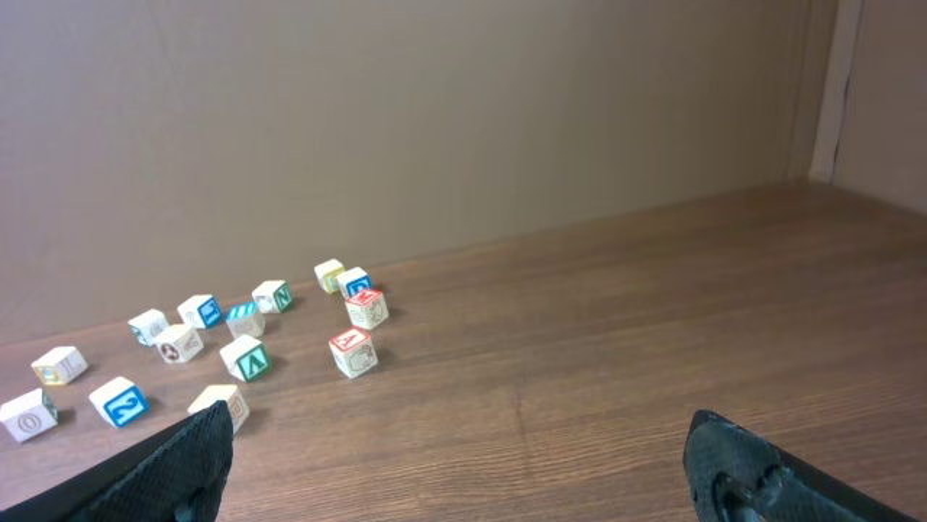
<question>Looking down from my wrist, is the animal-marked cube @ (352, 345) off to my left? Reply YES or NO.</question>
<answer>YES</answer>
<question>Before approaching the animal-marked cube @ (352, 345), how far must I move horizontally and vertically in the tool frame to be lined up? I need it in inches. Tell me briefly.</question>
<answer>It's 3.8 in to the left and 6.9 in down.</answer>
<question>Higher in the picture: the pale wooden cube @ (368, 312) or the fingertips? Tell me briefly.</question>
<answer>The pale wooden cube @ (368, 312) is higher in the picture.</answer>
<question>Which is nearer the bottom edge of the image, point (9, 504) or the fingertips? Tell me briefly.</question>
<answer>Point (9, 504) is closer to the bottom edge than the fingertips.</answer>
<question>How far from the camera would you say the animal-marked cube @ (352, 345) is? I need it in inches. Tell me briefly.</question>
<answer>Roughly 16.6 in.</answer>
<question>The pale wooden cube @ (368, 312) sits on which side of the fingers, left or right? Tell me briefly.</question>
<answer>Left, I think.</answer>
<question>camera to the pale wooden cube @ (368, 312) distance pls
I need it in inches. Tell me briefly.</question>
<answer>Its depth is about 19.5 in.</answer>
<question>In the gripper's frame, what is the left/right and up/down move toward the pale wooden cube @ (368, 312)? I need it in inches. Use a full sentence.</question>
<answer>The gripper should go 3.8 in to the left and 7.3 in down.</answer>
